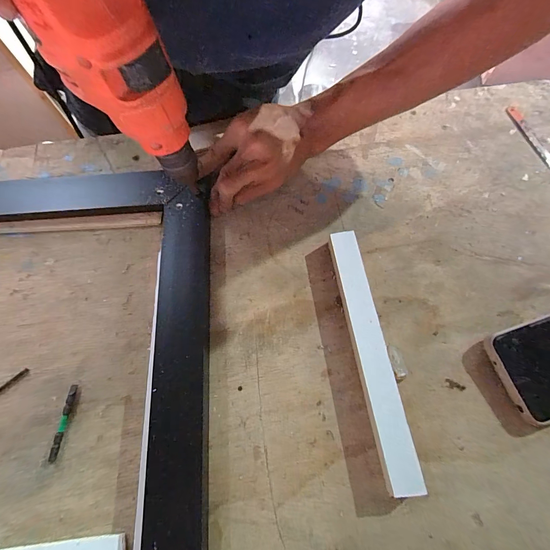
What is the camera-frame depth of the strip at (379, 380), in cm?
27.7
